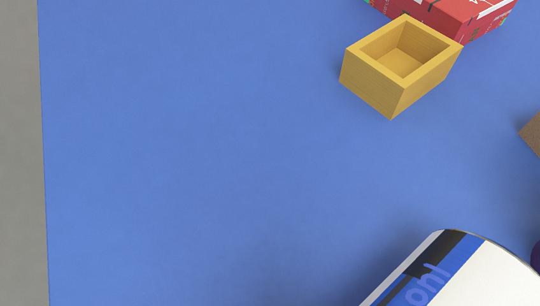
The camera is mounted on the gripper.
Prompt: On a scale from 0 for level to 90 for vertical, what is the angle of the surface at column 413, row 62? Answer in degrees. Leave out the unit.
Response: 2

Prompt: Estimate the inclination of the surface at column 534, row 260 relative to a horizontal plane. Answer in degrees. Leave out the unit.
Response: 90

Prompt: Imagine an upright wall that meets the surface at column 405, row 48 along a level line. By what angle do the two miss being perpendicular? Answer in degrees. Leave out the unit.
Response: 89

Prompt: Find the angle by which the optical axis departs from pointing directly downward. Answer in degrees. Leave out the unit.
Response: 34

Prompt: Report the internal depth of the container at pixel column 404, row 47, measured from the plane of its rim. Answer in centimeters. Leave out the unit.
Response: 3.0

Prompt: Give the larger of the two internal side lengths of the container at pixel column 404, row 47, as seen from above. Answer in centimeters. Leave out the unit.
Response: 6.2

